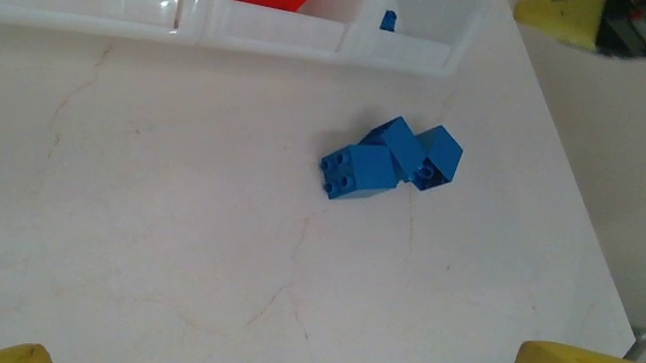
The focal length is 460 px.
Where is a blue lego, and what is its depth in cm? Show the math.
Position in the image: (357, 171)
Edge pixels: (325, 179), (392, 162)
Size in the image = √((392 - 325)² + (179 - 162)²) = 69 px
Real size ≈ 4.9 cm
Depth = focal length × real size / size in the image = 460 × 4.9 / 69 = 32.7 cm
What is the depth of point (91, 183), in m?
0.245
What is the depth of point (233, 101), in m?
0.306
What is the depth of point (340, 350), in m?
0.306
